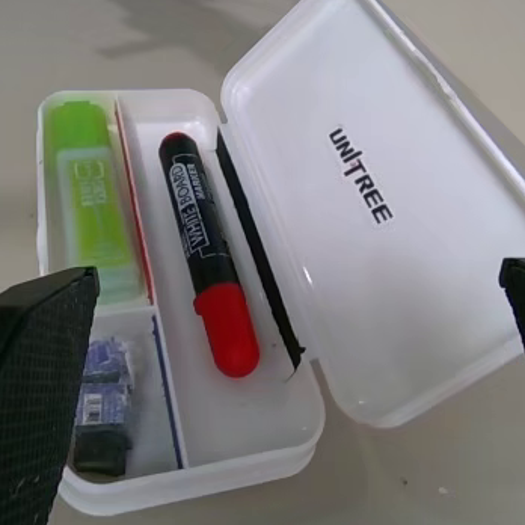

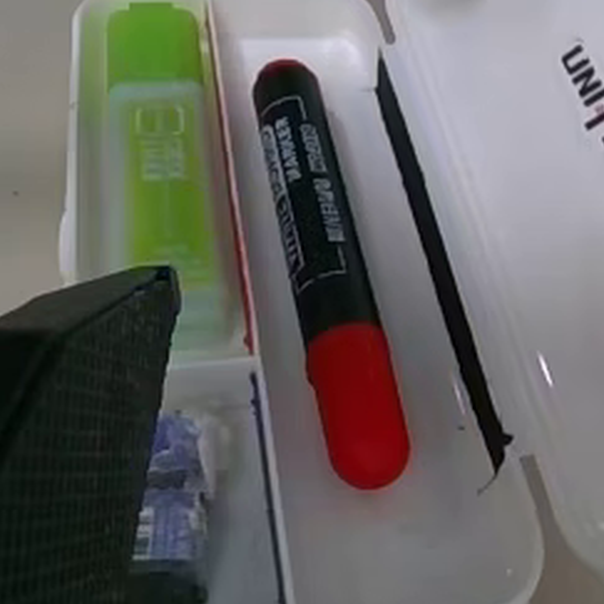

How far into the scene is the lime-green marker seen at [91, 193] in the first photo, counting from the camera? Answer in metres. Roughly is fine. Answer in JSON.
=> {"answer_m": 0.24}
